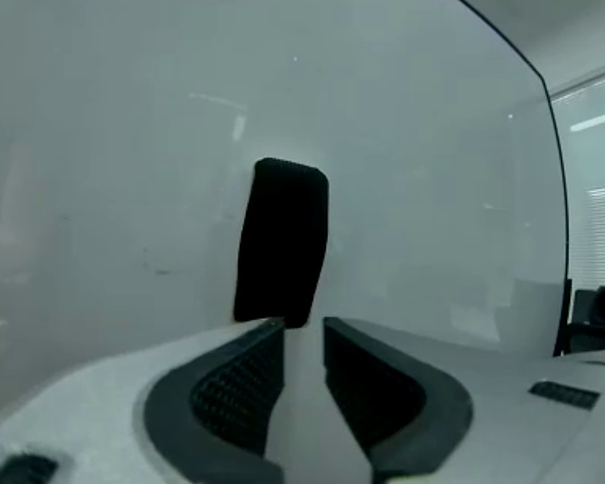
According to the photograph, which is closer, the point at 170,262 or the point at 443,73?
the point at 170,262

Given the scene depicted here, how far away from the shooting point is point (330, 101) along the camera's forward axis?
7.10 inches

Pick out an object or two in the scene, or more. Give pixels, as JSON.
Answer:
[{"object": "eraser", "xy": [282, 243]}]

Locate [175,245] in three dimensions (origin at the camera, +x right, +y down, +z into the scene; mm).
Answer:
(-84, 4, 149)

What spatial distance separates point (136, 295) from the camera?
0.466ft

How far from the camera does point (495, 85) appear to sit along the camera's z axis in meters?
0.278

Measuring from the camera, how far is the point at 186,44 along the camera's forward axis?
139mm

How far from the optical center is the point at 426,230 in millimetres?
219

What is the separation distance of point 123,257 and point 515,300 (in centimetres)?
47.7

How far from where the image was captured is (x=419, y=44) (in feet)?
0.716

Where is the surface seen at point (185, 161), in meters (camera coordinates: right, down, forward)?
(-0.081, -0.053, 0.148)

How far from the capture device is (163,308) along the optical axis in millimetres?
148

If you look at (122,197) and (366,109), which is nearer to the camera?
(122,197)

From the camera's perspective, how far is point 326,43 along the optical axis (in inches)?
6.99

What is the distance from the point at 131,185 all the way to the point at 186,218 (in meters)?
0.045

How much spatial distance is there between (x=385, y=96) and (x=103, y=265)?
277 millimetres

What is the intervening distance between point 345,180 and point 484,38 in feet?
1.501

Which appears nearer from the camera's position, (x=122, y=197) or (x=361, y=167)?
(x=122, y=197)
